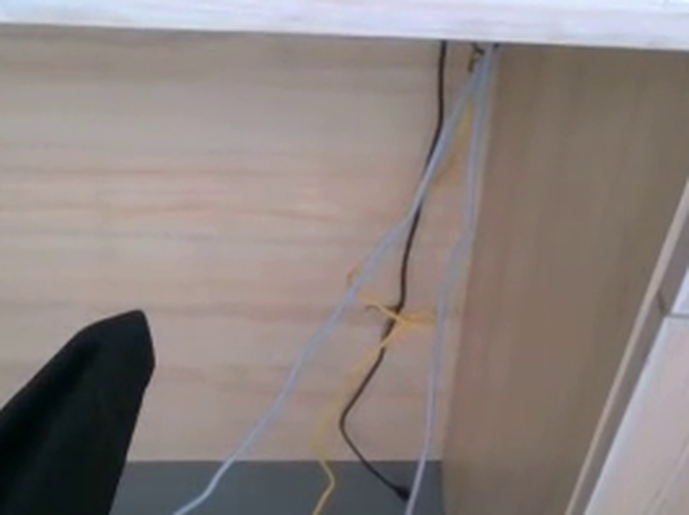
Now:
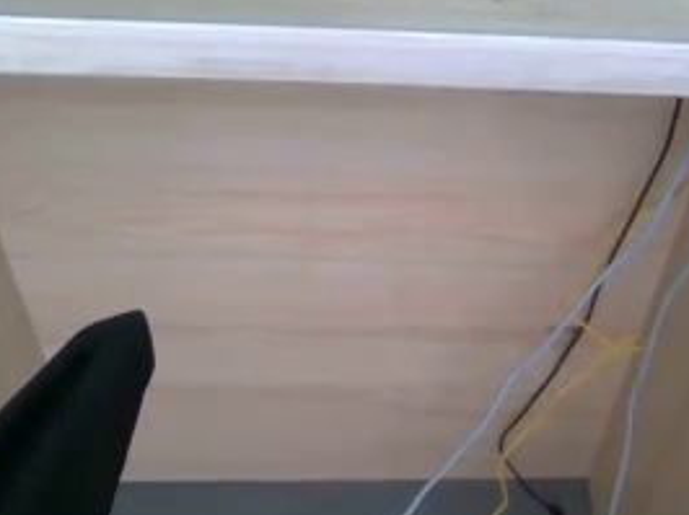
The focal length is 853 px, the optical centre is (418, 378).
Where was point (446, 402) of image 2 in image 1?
[280, 381]
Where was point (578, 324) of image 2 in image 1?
[392, 302]
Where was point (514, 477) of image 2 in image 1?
[355, 459]
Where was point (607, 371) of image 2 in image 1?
[434, 350]
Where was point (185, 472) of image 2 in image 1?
hidden
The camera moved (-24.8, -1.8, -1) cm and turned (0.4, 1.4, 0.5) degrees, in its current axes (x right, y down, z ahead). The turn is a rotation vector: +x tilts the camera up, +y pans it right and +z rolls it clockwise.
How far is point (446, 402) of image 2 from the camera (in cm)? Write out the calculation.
In image 1: (280, 381)
Lens distortion: small
With the camera's turn undone = (280, 381) rotated by (-0.4, -1.4, -0.5) degrees = (259, 388)
Parallax in x = 259 - 446 = -187 px
Pixels from centre = 259 - 418 = -159 px
Depth = (focal length * move right - pixels from centre * move ahead) / parallax = (853 * (-24.8) - (-159) * (-1)) / (-187) = (-21154.4 - 159) / (-187) = -21313.4 / (-187) = 114.0 cm
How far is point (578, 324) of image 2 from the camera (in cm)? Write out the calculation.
In image 1: (392, 302)
Lens distortion: small
With the camera's turn undone = (392, 302) rotated by (-0.4, -1.4, -0.5) degrees = (371, 308)
Parallax in x = 371 - 578 = -207 px
Pixels from centre = 371 - 418 = -47 px
Depth = (focal length * move right - pixels from centre * move ahead) / parallax = (853 * (-24.8) - (-47) * (-1)) / (-207) = (-21154.4 - 47) / (-207) = -21201.4 / (-207) = 102.4 cm
